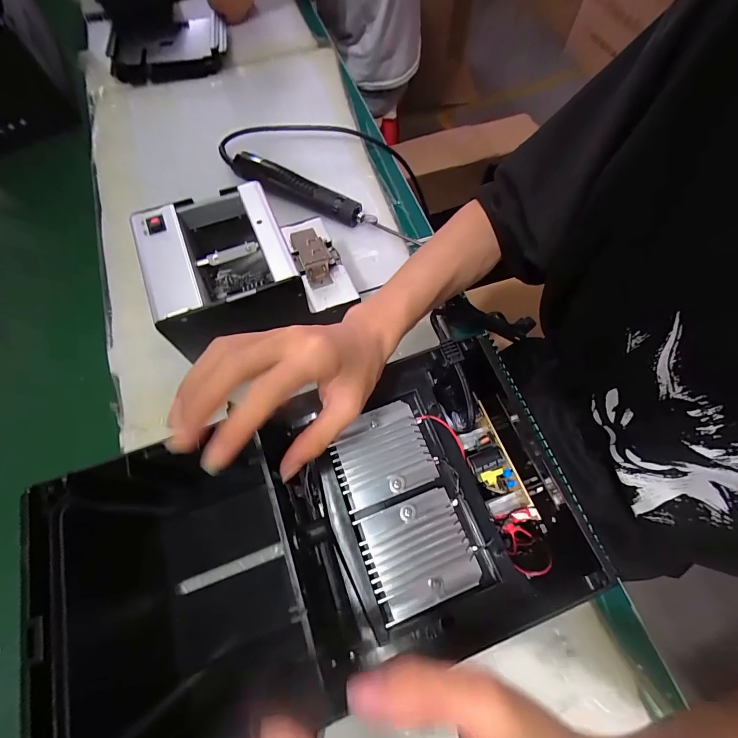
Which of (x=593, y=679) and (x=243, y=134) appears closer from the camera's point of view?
(x=593, y=679)

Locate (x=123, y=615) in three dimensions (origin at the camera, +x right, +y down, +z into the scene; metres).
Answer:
(-0.229, 0.230, 0.338)

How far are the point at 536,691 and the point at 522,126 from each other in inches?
54.09

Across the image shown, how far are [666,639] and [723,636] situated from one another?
0.13 metres

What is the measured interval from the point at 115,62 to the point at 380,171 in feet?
1.67

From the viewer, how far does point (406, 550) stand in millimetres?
272

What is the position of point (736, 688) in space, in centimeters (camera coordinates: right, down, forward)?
(89.1, 77.5, 88.1)

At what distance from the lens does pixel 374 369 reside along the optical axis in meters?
0.25

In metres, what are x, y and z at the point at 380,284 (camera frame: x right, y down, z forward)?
(0.015, -0.110, 0.471)

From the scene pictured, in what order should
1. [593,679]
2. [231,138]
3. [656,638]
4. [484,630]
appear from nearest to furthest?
1. [484,630]
2. [593,679]
3. [231,138]
4. [656,638]

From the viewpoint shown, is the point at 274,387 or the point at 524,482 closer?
the point at 274,387

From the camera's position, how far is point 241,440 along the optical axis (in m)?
0.18

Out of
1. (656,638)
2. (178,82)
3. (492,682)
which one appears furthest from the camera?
(656,638)

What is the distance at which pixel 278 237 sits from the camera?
12.98 inches

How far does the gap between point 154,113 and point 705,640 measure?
1744mm

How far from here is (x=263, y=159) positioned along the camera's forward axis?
512 mm

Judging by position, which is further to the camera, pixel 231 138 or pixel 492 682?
pixel 231 138

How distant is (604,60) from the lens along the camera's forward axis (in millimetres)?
1678

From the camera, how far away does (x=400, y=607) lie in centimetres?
25.3

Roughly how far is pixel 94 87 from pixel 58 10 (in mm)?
195

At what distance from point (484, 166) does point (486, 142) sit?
0.18 metres

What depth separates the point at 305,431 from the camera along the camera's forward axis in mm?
229

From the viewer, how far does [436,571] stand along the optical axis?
0.865 ft
